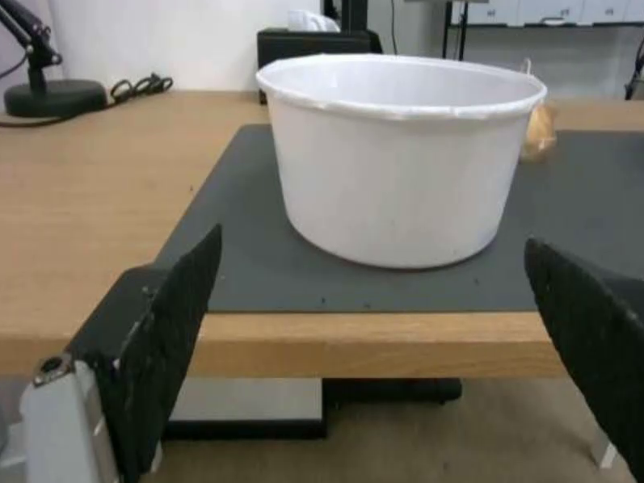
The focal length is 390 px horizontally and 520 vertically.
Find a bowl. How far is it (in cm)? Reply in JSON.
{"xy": [400, 155], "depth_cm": 24.5}
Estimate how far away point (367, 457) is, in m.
1.127
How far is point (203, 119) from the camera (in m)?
0.635
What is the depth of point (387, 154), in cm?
24.5
